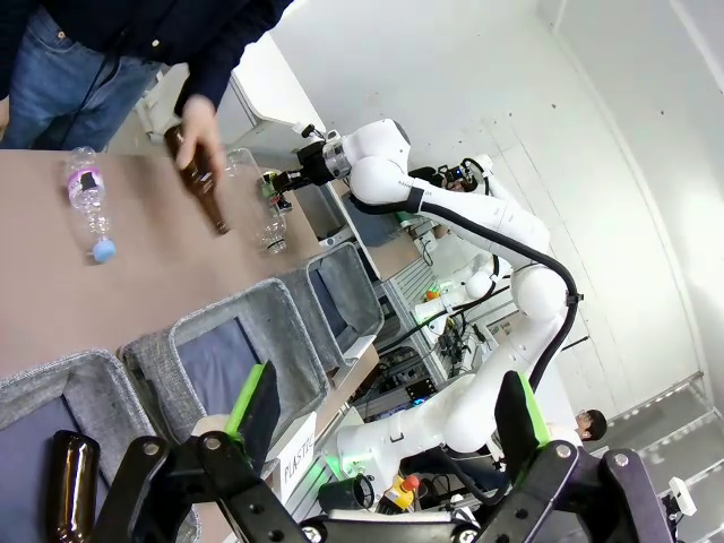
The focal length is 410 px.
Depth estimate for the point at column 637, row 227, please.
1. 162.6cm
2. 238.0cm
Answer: 2
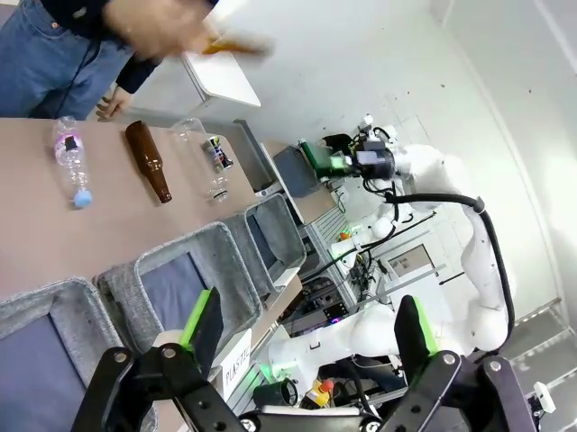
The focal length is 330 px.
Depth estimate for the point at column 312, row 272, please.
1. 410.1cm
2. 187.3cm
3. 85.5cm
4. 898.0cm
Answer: 2
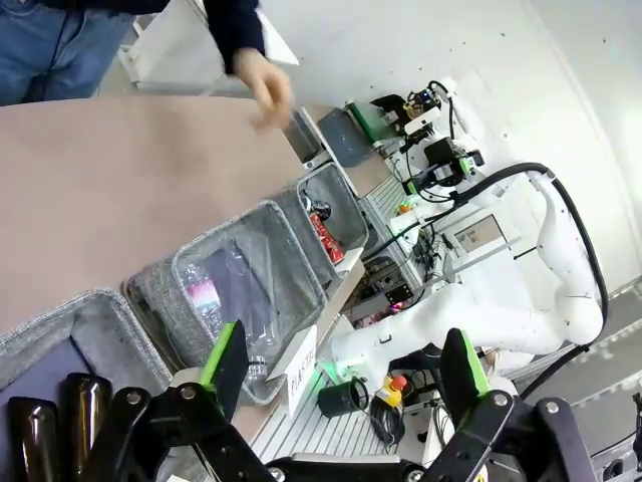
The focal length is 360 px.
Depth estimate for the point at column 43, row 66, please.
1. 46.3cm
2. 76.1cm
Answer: 1
